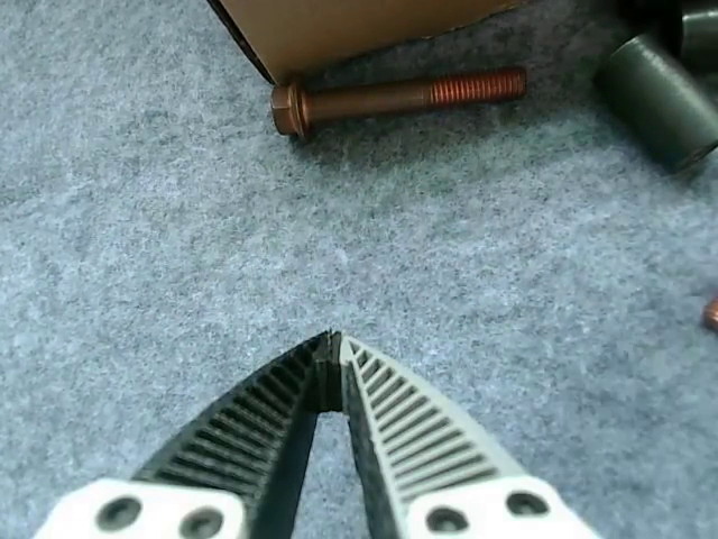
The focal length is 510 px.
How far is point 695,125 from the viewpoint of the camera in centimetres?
11.5

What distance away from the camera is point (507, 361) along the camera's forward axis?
0.423 ft

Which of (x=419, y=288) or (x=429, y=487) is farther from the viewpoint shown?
(x=419, y=288)

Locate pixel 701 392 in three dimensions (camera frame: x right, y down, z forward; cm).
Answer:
(8.3, 3.1, 12.0)

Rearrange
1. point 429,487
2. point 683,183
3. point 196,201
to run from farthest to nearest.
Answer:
1. point 196,201
2. point 683,183
3. point 429,487

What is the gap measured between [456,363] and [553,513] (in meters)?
0.058

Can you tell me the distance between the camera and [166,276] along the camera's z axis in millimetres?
150

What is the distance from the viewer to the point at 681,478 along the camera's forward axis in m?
0.117

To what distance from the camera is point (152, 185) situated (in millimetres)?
156

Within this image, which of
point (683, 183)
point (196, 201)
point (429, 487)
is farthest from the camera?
point (196, 201)

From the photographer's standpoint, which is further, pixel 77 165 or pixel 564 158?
pixel 77 165

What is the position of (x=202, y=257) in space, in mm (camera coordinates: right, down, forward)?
(-44, -2, 149)

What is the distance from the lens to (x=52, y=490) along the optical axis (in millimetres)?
143

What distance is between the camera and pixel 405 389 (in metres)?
0.104

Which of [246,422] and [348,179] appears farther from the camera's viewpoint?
[348,179]

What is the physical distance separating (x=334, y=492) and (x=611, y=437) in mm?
69

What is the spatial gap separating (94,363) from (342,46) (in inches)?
4.53

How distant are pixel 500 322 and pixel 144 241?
106mm

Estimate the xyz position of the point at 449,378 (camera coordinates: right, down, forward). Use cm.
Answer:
(2.5, 3.0, 13.1)

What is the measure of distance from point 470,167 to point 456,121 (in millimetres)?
14

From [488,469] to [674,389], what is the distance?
66 mm

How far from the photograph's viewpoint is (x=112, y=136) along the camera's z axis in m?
0.161

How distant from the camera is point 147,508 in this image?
0.237 ft
